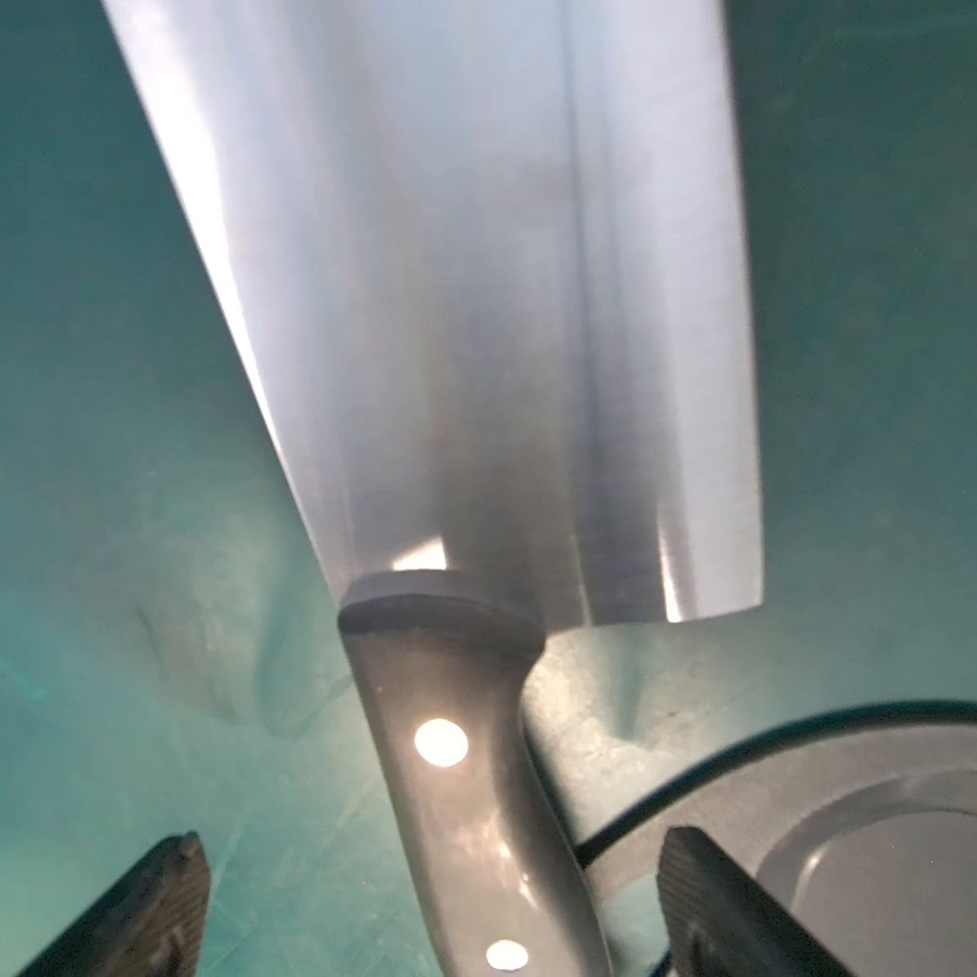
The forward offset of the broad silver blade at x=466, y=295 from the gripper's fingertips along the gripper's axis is 20 mm.
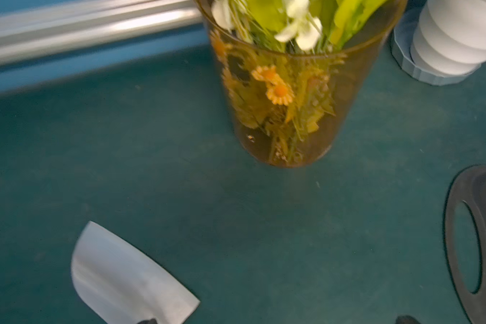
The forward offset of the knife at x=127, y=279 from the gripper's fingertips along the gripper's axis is 119 mm.
